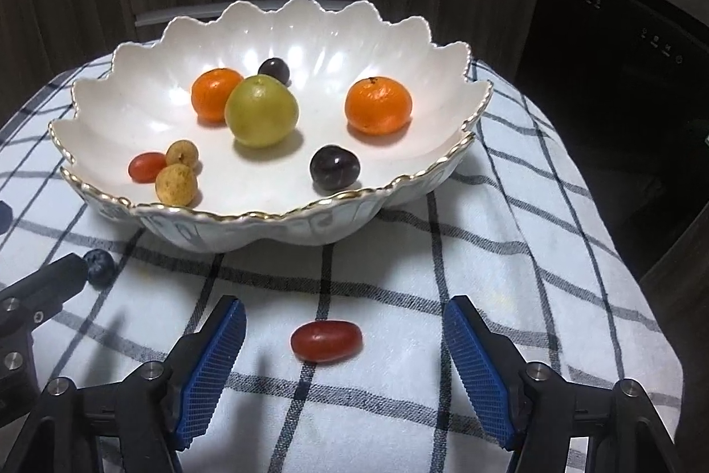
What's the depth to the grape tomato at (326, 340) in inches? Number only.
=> 5.4
